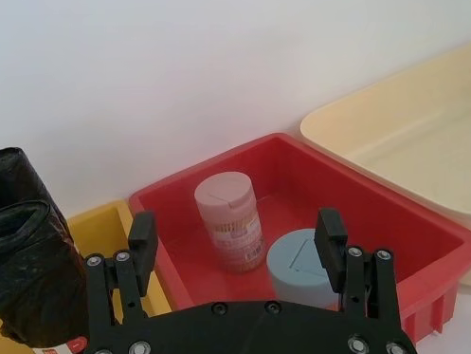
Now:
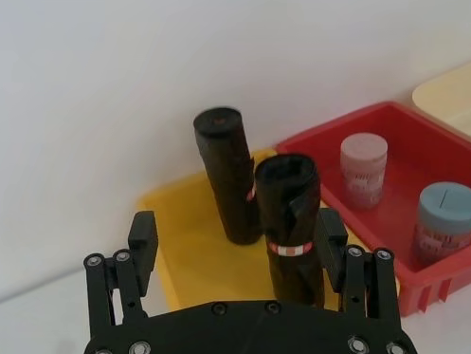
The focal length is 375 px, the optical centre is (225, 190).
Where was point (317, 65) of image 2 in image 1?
[164, 95]
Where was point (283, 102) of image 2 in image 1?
[125, 143]
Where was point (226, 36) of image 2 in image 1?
[14, 63]
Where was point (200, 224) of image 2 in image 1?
hidden
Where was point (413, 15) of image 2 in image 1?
[283, 34]
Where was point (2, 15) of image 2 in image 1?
out of view
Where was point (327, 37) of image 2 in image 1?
[168, 61]
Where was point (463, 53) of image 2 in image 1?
[361, 76]
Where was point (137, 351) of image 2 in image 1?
on the gripper
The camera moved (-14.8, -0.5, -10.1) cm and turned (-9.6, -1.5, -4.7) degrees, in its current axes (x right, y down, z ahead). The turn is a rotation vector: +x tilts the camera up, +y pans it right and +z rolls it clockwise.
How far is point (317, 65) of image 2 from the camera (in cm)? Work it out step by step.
In image 1: (164, 95)
Lens distortion: small
With the camera's turn undone = (164, 95) rotated by (9.6, 1.5, 4.7) degrees = (182, 20)
Parallax in x = 182 − 317 = -135 px
Pixels from centre = 182 − 225 = -43 px
Depth = (focal length × move right − pixels from centre × move ahead) / parallax = (375 × (-14.8) − (-43) × (-10.1)) / (-135) = (-5550 − 434.3) / (-135) = -5984.3 / (-135) = 44.3 cm
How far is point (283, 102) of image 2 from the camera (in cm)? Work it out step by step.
In image 1: (125, 143)
Lens distortion: small
With the camera's turn undone = (125, 143) rotated by (9.6, 1.5, 4.7) degrees = (139, 70)
Parallax in x = 139 − 283 = -144 px
Pixels from centre = 139 − 225 = -86 px
Depth = (focal length × move right − pixels from centre × move ahead) / parallax = (375 × (-14.8) − (-86) × (-10.1)) / (-144) = (-5550 − 868.6) / (-144) = -6418.6 / (-144) = 44.6 cm
